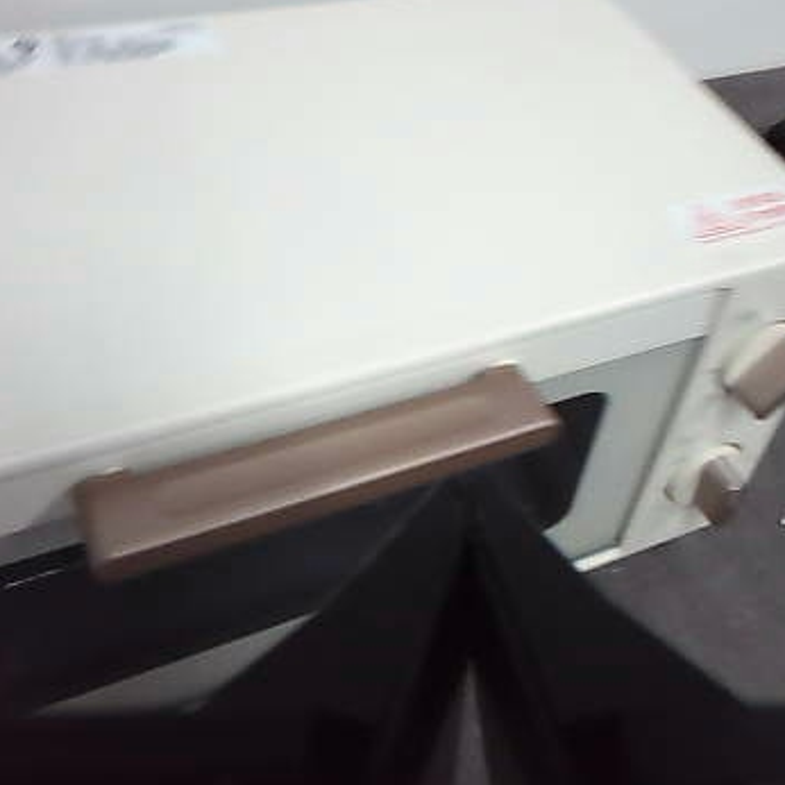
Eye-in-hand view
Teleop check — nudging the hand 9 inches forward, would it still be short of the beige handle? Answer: No
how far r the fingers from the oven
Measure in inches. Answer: 9.1
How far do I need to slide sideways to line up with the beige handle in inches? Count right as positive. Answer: -1.6
